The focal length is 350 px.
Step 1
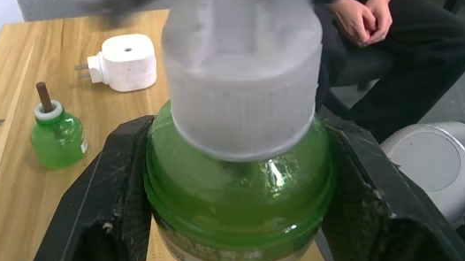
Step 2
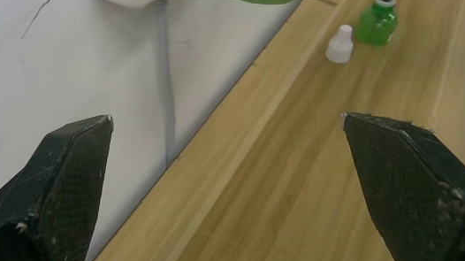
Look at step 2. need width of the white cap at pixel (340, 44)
Approximately 0.028m.
